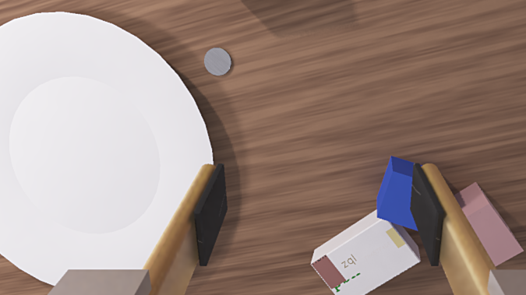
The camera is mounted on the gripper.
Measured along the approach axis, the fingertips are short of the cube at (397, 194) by 15 centimetres.
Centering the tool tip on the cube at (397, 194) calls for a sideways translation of 6 centimetres right.
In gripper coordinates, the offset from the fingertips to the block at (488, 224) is 12 centimetres right, 10 centimetres down and 14 centimetres forward.
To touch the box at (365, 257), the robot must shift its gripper 4 centimetres right, 15 centimetres down and 16 centimetres forward.
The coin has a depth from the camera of 35 centimetres.
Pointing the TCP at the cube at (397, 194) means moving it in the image down.
